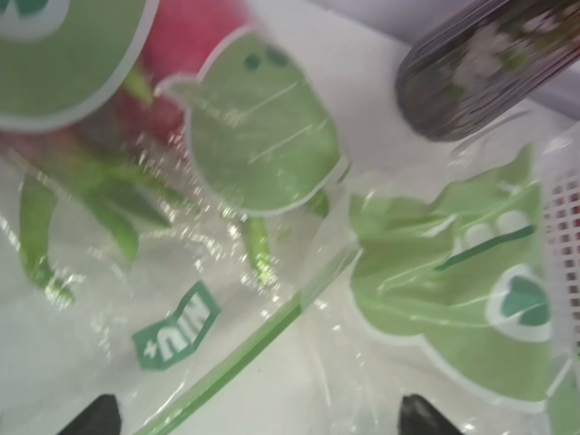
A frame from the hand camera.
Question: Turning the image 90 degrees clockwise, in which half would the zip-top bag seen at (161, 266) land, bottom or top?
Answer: top

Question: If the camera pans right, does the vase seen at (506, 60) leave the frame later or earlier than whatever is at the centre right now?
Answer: later

